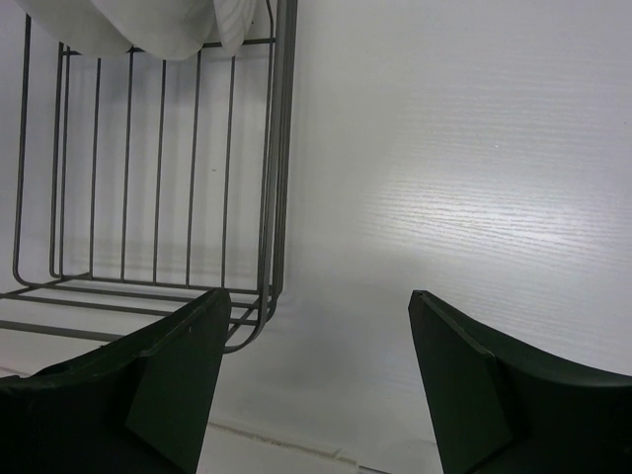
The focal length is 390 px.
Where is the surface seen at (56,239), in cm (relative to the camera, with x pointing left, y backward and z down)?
(24.5, -35.3, -0.2)

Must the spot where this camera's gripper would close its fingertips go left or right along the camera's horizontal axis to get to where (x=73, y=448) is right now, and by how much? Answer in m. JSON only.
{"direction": "left", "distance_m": 0.035}

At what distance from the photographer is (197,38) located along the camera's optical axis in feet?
0.955

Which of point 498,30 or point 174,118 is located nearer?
point 498,30

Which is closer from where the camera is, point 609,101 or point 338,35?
point 609,101

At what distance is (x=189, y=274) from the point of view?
0.321 meters

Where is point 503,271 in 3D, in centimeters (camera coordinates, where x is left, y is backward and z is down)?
(-12.6, -27.1, 2.1)

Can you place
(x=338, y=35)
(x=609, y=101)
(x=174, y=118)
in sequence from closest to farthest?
(x=609, y=101), (x=338, y=35), (x=174, y=118)

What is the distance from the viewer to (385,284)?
0.946 feet

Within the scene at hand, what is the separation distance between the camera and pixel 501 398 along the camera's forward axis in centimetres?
7.4

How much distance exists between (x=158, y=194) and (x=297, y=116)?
0.444ft

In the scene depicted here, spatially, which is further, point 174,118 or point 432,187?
point 174,118

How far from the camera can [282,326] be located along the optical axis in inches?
12.02

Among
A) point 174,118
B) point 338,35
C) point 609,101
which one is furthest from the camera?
point 174,118

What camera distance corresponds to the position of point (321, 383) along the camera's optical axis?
11.76 inches

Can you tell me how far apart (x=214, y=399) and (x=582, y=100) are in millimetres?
354

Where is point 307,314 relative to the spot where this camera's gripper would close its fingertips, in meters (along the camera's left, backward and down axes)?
(0.009, -0.152, 0.035)

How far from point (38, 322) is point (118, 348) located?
0.350 meters

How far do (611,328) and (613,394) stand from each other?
26.7cm

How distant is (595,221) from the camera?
0.851 ft

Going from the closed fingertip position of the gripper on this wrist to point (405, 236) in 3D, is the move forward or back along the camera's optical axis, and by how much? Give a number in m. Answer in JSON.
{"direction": "forward", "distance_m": 0.137}

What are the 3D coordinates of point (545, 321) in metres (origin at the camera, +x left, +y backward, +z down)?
(-0.153, -0.265, 0.055)

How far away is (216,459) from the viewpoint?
1.022 feet

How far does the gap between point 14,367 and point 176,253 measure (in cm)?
20.3

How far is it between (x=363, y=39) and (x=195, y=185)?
17.6 cm

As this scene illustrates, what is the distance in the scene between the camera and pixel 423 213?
28.3cm

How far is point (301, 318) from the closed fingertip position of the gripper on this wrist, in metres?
0.159
